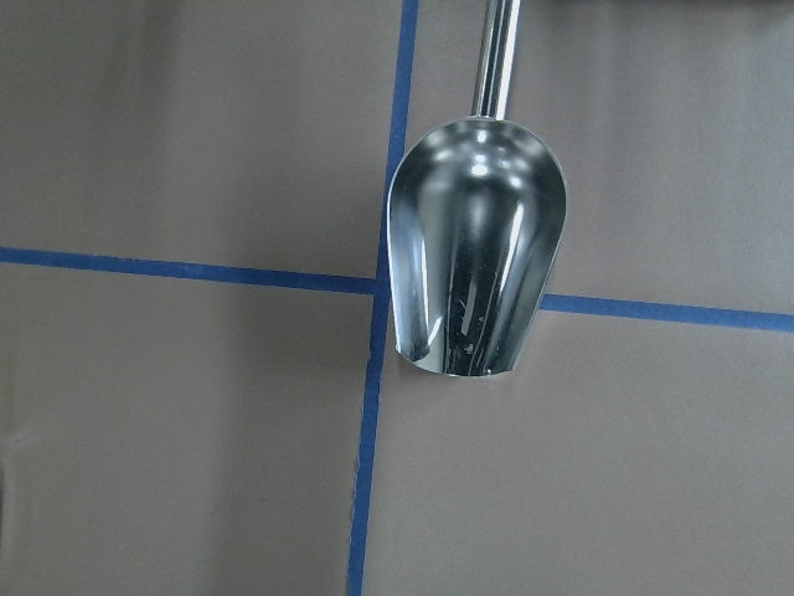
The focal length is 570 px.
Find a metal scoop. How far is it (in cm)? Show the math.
Pixel: (478, 260)
Edges: (390, 188), (565, 188)
Span in the image = 565 - 390 = 175 px
Actual span ≈ 9.5 cm
Distance = focal length × actual span / span in the image = 570 × 9.5 / 175 = 30.9 cm
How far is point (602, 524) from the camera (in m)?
0.344
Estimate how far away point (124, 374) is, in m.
0.371
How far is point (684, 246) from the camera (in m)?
0.343
